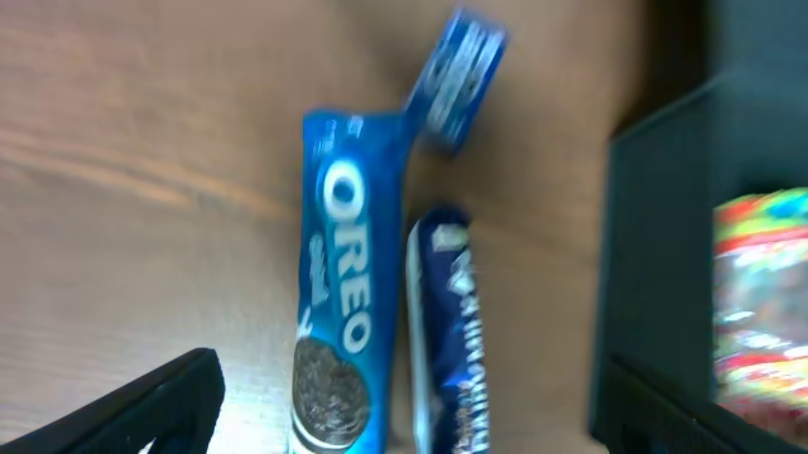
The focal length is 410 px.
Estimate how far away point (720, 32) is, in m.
0.19
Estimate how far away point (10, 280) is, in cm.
19.1
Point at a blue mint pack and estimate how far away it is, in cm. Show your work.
Position in the image: (450, 391)
Edge pixels: (410, 332), (481, 328)
Apparent size = √((481 − 410)² + (332 − 328)²) = 71 px
Physical size ≈ 3.6 cm
Distance from the camera = focal length × physical size / apparent size = 410 × 3.6 / 71 = 20.8 cm
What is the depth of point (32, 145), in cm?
20.2
